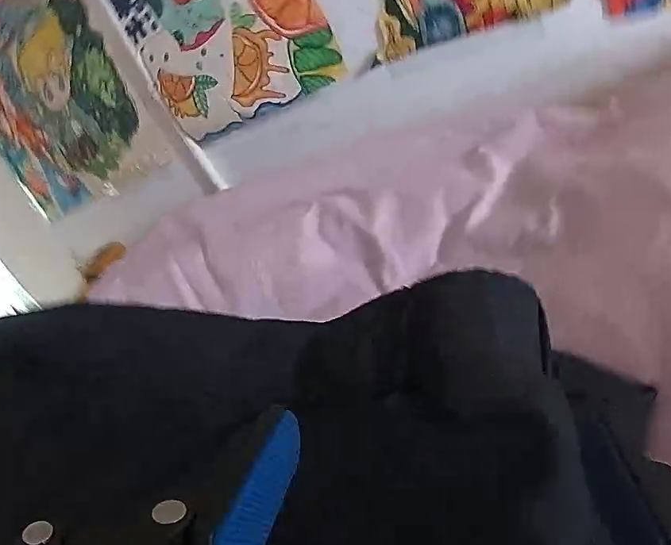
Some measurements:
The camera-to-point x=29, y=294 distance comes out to 121.6 cm.
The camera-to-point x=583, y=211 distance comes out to 29.2 cm.
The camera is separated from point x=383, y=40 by 47.9 cm.
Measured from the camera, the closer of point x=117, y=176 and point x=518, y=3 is point x=518, y=3.
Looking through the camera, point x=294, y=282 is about 42.8 cm away.
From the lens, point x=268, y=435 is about 10.2 cm away.
